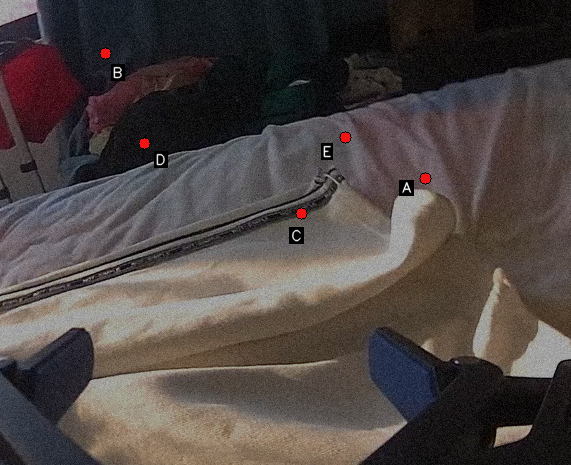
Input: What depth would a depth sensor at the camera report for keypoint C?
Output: 54.0 cm
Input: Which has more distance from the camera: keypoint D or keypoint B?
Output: Keypoint B
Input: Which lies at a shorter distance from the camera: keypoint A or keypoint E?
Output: Keypoint A
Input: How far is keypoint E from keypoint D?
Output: 64.7 cm
